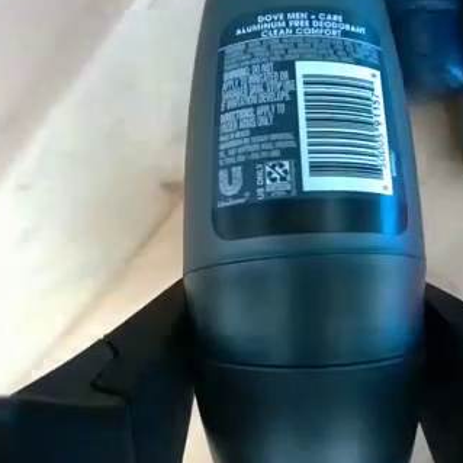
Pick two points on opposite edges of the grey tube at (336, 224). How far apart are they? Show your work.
Real span ≈ 4.1 cm
Endpoints: (185, 224), (421, 224)
Span in pixels = 421 - 185 = 236 px
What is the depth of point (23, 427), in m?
0.037
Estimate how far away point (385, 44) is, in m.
0.085
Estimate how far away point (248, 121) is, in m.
0.075
